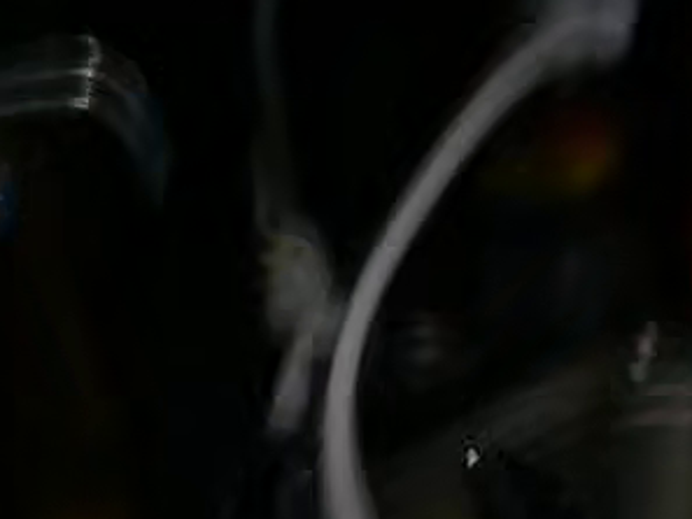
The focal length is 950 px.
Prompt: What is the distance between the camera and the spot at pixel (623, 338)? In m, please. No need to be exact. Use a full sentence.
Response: The estimated depth of the spot at pixel (623, 338) from the camera is 0.58 metres.

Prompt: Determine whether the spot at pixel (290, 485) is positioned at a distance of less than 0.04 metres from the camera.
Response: No

